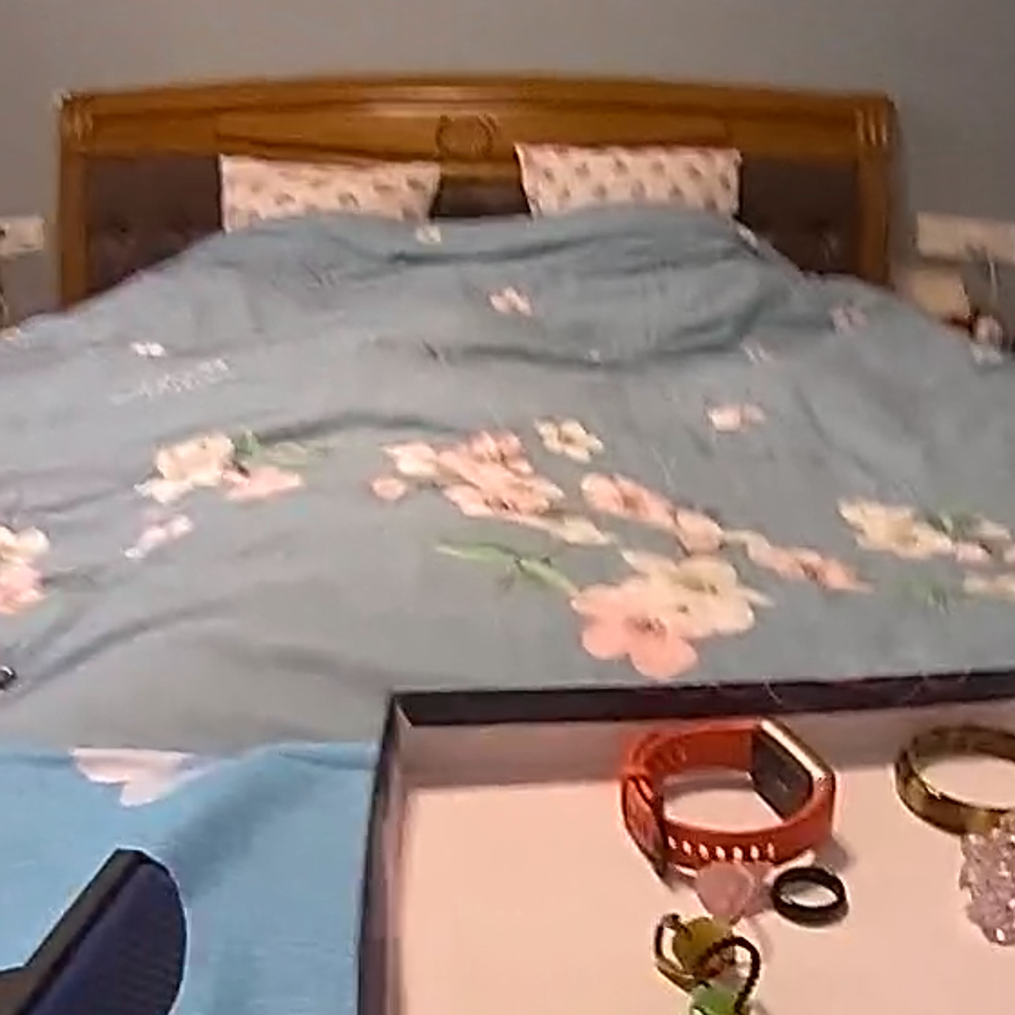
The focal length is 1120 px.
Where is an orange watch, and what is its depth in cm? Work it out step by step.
Pixel: (771, 758)
Edges: (620, 801), (835, 787)
Apparent size = √((835 − 620)² + (801 − 787)²) = 215 px
True size ≈ 6.6 cm
Distance = focal length × true size ÷ apparent size = 1120 × 6.6 ÷ 215 = 34.4 cm
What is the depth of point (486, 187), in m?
2.16
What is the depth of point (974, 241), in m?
2.44
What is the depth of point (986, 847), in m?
0.33
